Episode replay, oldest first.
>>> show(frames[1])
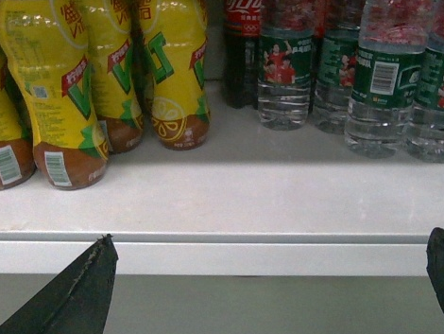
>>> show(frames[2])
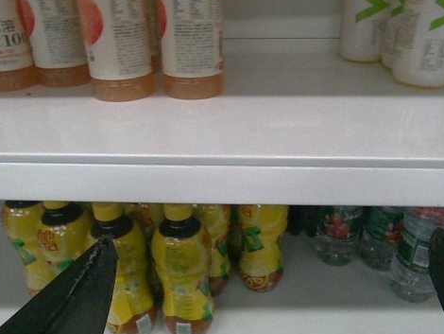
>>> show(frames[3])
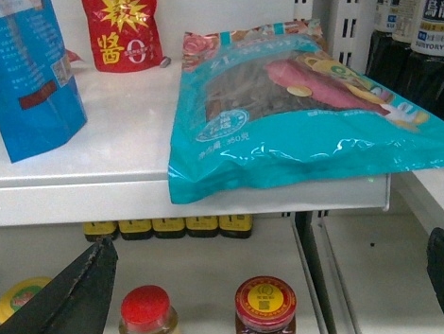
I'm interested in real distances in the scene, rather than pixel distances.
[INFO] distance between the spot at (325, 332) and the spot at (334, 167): 14.4 inches.
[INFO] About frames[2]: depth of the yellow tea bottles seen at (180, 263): 15.9 inches.
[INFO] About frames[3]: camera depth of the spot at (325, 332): 20.6 inches.
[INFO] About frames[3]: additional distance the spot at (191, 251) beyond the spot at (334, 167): 16.4 inches.
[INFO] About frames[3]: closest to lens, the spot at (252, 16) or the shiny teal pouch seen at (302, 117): The shiny teal pouch seen at (302, 117).
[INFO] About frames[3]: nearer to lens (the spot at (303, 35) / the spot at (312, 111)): The spot at (312, 111).
